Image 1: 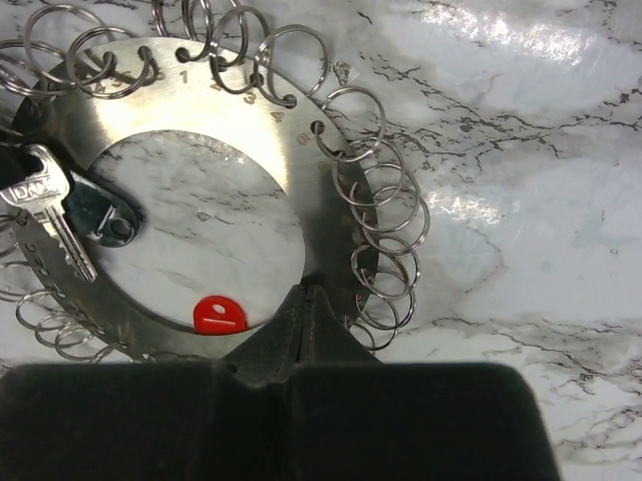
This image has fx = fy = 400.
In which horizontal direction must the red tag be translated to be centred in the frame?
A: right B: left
A
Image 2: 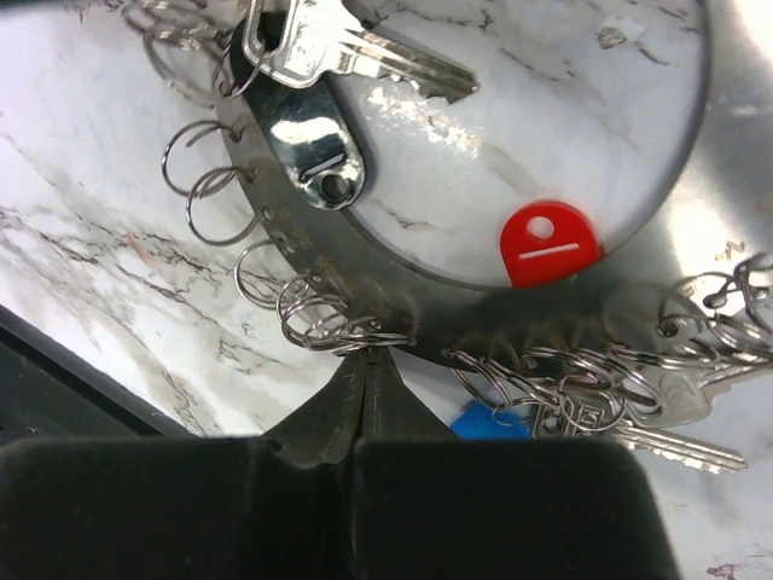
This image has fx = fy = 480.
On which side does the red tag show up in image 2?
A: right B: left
A
